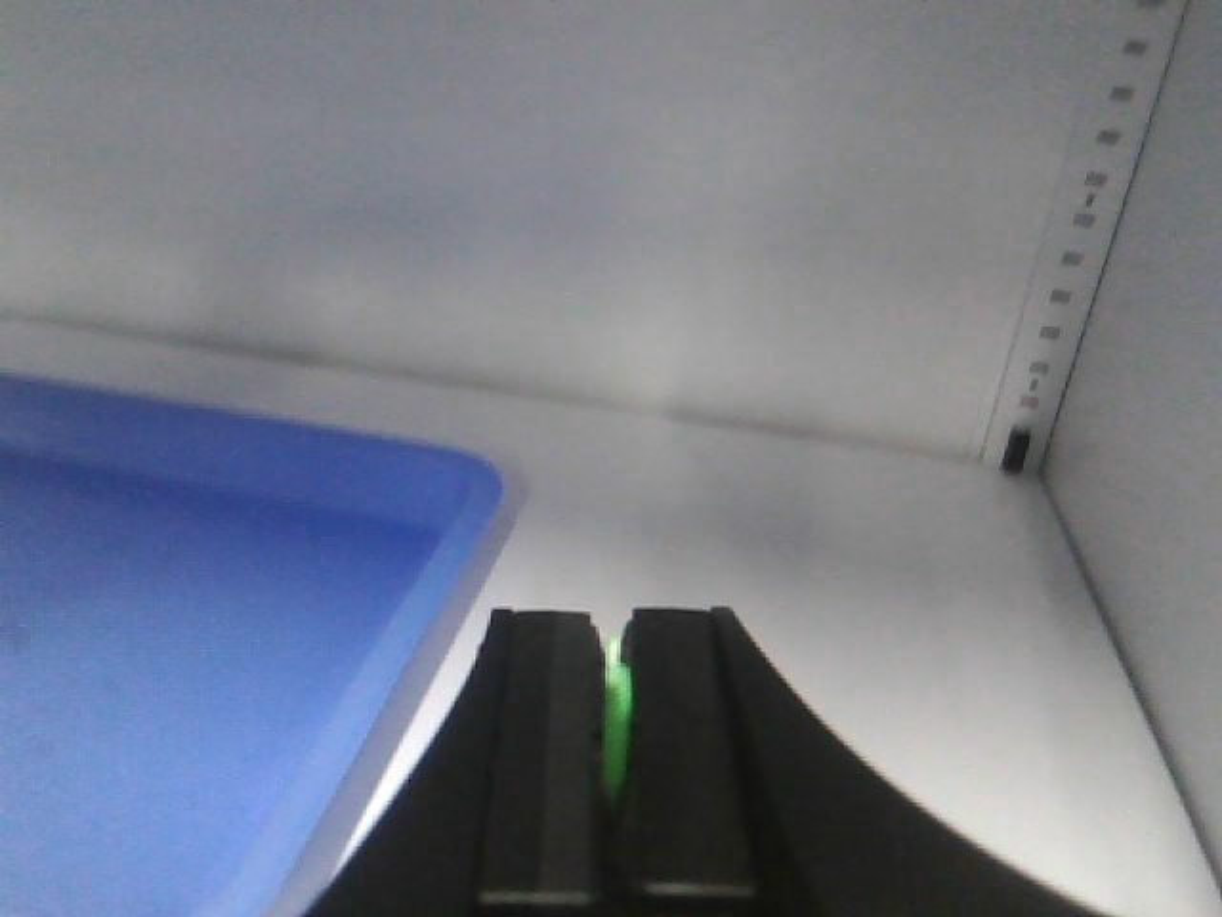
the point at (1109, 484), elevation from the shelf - 4 cm
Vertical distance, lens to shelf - 25 cm
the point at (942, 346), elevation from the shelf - 6 cm
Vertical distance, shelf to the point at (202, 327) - 0 cm
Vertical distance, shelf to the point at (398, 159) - 12 cm
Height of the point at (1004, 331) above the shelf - 7 cm
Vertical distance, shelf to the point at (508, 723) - 18 cm
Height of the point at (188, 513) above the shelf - 0 cm
